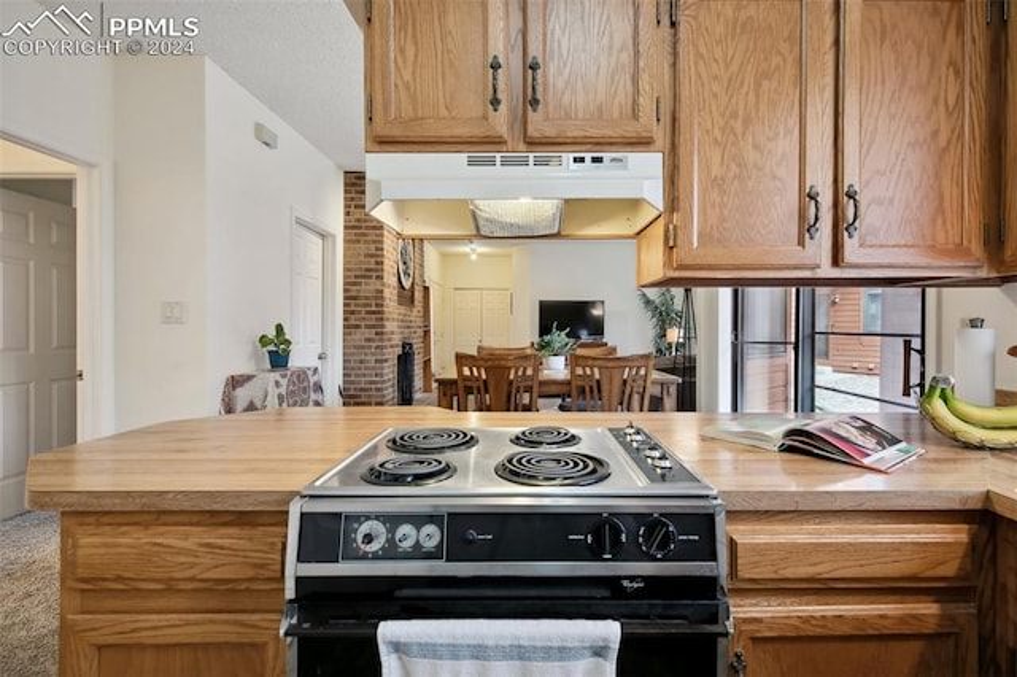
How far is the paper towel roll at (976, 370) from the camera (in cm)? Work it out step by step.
Edges: (974, 327), (974, 404)
Actual size ≈ 20.6 cm
Size in pixels = 404 − 327 = 77 px
Focal length ≈ 520 px
Distance from the camera = focal length × actual size / size in pixels = 520 × 20.6 / 77 = 139.1 cm
